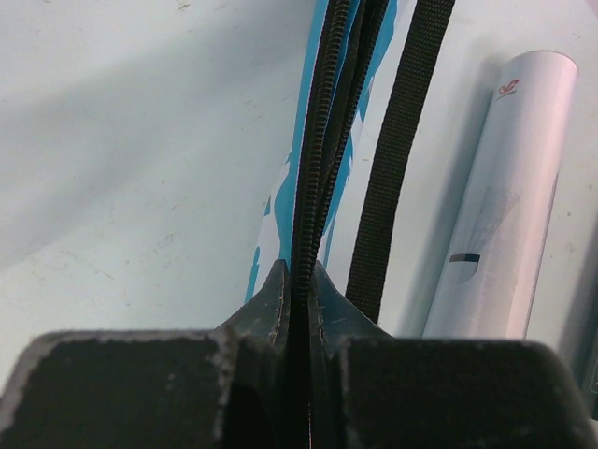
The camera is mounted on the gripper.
Is it the point at <87, 202> or the point at <57, 431> that's farther from the camera? Answer: point at <87, 202>
Where along the depth axis is the point at <11, 124>, counting from the camera in inches? Answer: 9.1
Let me know the depth of the point at <70, 282>. Use inches. Answer: 8.8
Who's closer to the camera, the point at <78, 169> or the point at <529, 81>? Answer: point at <78, 169>
